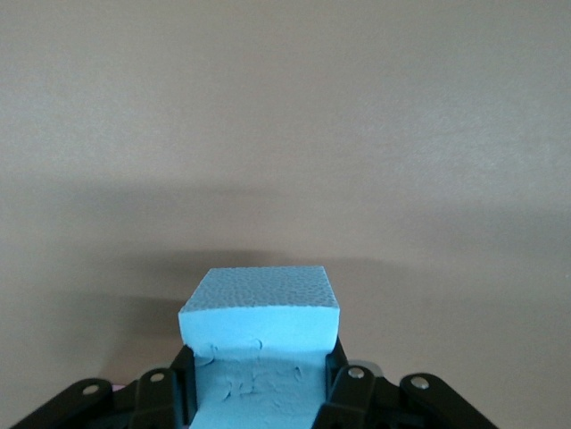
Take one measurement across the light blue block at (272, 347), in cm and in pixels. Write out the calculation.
Actual span ≈ 5.4 cm
Opposite edges: (191, 347), (333, 347)
Span in the image = 333 - 191 = 142 px
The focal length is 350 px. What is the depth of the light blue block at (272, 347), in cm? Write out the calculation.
Distance = focal length × actual span / span in the image = 350 × 5.4 / 142 = 13.3 cm
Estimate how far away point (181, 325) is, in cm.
12.4
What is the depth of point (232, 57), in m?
0.24
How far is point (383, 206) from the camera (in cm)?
24.5
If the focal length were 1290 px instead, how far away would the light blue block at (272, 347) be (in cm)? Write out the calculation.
Distance = focal length × actual span / span in the image = 1290 × 5.4 / 142 = 49.1 cm
